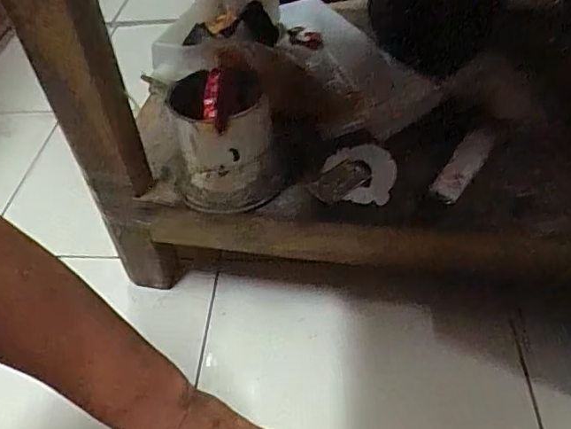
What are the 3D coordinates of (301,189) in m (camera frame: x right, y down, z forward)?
(0.014, -0.023, 0.475)

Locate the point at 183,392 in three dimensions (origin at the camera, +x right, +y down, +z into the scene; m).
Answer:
(-0.074, 0.128, 0.375)

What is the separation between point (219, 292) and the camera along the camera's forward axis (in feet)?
1.846

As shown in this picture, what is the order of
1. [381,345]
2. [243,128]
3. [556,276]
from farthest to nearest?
[381,345] > [556,276] > [243,128]

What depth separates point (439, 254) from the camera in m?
0.463

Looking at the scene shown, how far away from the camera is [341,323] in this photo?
1.727 ft

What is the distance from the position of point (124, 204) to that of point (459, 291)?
12.36 inches

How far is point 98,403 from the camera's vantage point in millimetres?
323

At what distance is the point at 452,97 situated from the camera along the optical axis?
53.9cm

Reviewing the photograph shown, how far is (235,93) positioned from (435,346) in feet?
0.958

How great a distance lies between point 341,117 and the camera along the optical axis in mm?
515

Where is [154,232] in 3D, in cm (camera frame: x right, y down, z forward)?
(-12.7, 1.8, 50.2)

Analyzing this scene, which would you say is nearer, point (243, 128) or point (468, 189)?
point (243, 128)

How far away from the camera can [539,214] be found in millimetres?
449

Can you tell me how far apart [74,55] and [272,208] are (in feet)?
0.658

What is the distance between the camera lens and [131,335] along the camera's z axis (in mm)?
346

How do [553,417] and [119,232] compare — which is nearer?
[553,417]

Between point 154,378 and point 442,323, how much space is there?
0.273 meters

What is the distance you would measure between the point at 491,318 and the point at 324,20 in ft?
1.708

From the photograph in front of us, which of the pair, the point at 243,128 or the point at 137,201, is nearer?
the point at 243,128

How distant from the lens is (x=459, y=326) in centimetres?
48.9

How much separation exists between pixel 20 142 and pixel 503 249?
2.627 ft

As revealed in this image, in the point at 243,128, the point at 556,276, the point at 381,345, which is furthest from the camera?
the point at 381,345
